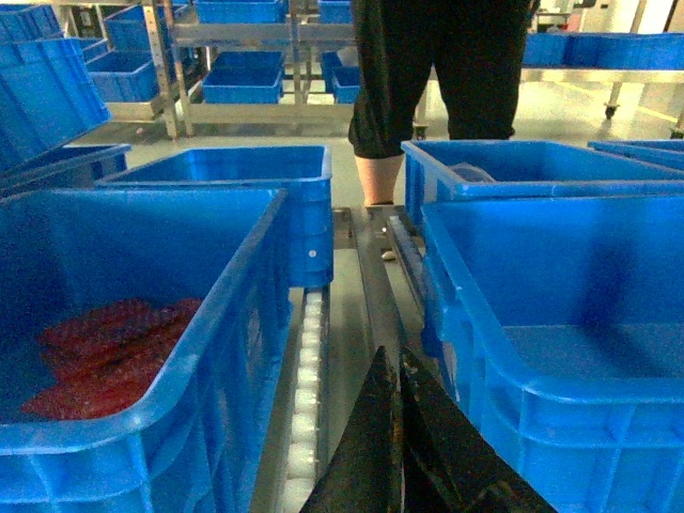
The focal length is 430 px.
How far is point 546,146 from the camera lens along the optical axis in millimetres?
967

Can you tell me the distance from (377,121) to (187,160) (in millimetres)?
460

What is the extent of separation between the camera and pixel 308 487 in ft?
1.088

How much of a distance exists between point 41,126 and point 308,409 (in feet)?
2.216

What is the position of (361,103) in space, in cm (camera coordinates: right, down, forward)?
(2.3, -40.8, 107.8)

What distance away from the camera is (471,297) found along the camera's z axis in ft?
0.843

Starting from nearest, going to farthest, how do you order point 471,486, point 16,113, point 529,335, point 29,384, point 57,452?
point 471,486, point 57,452, point 29,384, point 529,335, point 16,113

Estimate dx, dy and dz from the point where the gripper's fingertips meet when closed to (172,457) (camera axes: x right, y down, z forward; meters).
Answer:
(-0.081, 0.055, 0.072)

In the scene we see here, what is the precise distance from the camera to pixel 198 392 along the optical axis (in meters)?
0.202

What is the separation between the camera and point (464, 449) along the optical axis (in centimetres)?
6.9

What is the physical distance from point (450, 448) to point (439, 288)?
25.5 centimetres

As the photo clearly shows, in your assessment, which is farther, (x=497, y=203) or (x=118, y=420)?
(x=497, y=203)

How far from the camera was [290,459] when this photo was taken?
35.7 cm

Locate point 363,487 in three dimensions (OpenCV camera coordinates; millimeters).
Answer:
(2, 33, 64)

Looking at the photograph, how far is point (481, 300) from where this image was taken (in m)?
0.256

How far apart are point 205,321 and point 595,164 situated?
814 millimetres

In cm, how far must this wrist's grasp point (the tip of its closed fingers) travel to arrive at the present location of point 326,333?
45.2

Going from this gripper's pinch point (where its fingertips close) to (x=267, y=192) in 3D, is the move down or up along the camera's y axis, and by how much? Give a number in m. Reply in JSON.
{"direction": "up", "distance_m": 0.112}

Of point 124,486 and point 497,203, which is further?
point 497,203

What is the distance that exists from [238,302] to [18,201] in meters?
0.392

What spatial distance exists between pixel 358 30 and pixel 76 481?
1.063m

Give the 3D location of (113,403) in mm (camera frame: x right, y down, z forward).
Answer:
(-203, 117, 366)

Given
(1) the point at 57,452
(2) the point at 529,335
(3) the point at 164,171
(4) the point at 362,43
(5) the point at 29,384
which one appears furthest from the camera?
(4) the point at 362,43

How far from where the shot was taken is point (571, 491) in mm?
198

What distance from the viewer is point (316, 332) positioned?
541mm

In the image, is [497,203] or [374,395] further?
[497,203]

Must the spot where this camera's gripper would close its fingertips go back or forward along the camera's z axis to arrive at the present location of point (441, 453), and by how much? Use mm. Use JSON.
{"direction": "back", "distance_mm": 30}
